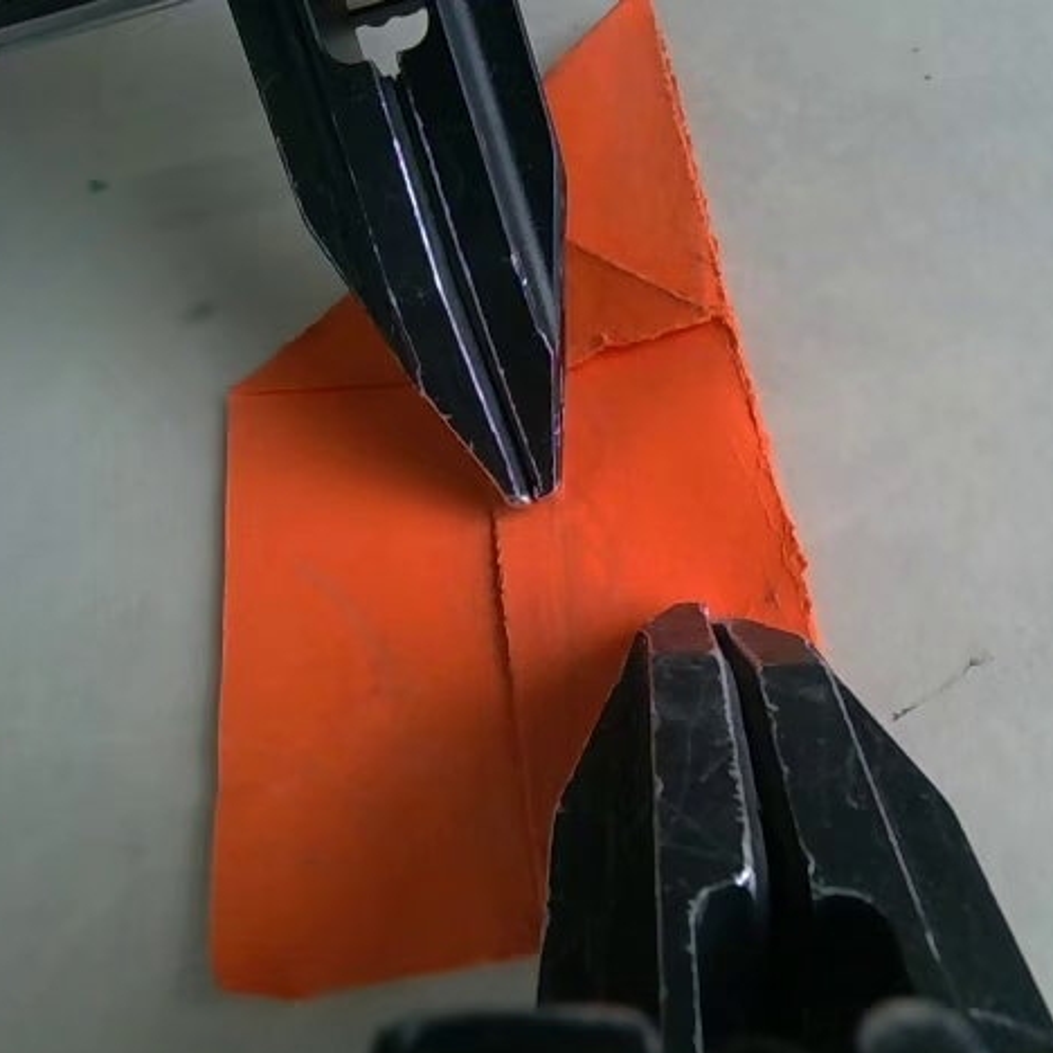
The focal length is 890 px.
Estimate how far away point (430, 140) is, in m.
0.101
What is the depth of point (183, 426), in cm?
12.2
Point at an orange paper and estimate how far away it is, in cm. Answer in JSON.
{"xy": [426, 640], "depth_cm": 10.7}
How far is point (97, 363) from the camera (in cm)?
12.8
